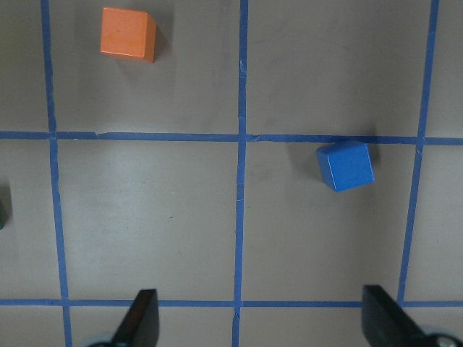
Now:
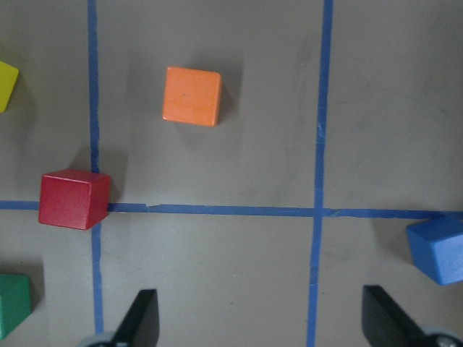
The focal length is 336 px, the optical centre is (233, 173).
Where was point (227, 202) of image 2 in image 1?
[165, 130]
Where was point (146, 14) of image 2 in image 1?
out of view
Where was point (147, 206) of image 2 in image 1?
[97, 134]
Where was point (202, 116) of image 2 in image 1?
[134, 48]
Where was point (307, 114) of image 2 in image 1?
[229, 52]
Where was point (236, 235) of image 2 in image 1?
[174, 158]
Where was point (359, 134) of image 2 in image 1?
[275, 70]
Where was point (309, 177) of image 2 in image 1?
[234, 107]
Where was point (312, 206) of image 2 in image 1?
[237, 132]
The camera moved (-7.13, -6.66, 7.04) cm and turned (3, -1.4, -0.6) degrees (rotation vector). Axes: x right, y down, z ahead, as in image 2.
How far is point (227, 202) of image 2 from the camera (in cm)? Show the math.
In image 1: (165, 130)
Lens distortion: small
Without the rotation = (165, 130) rotated by (-3, 1.4, 0.6) degrees = (174, 147)
Shift in y = 147 - 202 = -55 px
Pixels from centre = 147 - 173 = -26 px
Depth = (focal length * move down - pixels from centre * move ahead) / shift = (336 * (-6.66) - (-26) * 7.04) / (-55) = (-2237.76 - (-183.04)) / (-55) = -2054.72 / (-55) = 37.4 cm
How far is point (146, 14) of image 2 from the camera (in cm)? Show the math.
In image 1: out of view, so can't triangulate
Depth by eye ~ 34.6 cm
